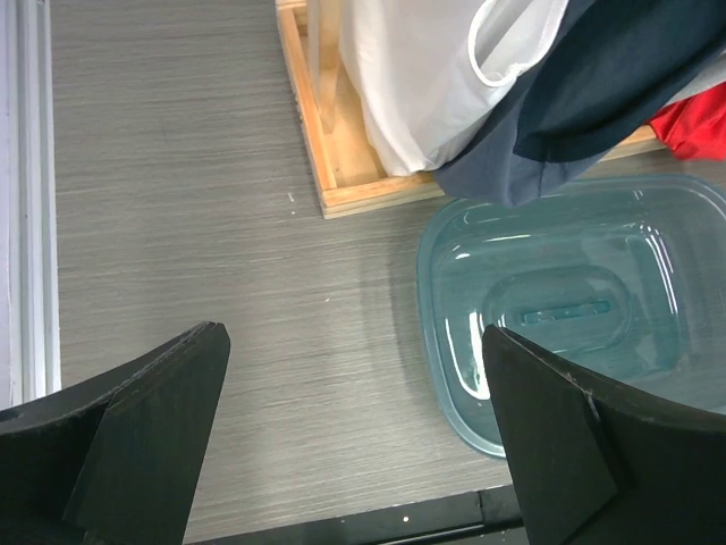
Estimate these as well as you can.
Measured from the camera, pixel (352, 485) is 449 millimeters away.
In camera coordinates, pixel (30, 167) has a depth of 465 millimeters.
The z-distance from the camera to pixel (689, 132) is 475 millimeters.
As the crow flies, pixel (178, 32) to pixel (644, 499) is 596 millimeters.
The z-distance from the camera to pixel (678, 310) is 505 millimeters.
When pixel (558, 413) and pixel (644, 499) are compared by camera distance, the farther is pixel (558, 413).
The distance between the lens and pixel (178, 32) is 506 millimeters.
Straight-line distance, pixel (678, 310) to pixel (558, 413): 523 millimeters.
